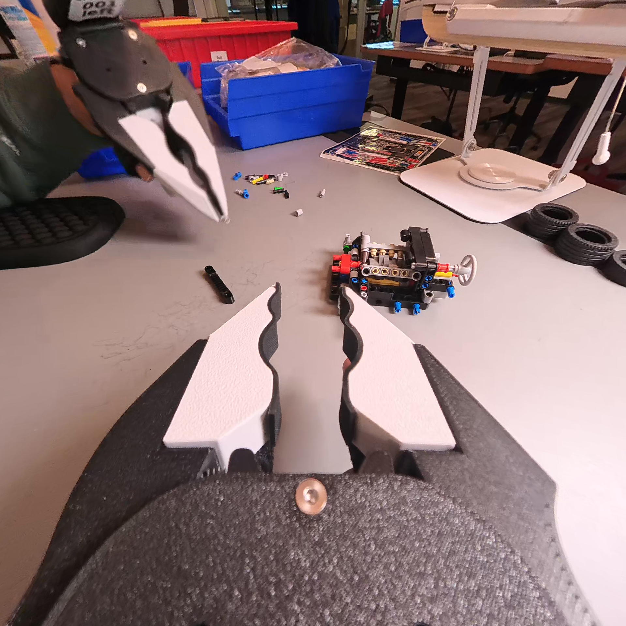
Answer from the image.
Q1. point (397, 158) further than 80 centimeters from cam
Return a boolean.
A1. False

Q2. point (464, 85) further than 70 centimeters from cam
Return a boolean.
A2. True

Q3. point (331, 16) further than 500 centimeters from cam
Return a boolean.
A3. False

Q4. point (607, 257) further than 60 centimeters from cam
Return a boolean.
A4. False

Q5. point (195, 22) further than 51 centimeters from cam
Return a boolean.
A5. True

Q6. point (86, 27) further than 35 centimeters from cam
Return a boolean.
A6. False

Q7. Distance of point (607, 257) relative to point (331, 16)?
A7. ~402 centimeters.

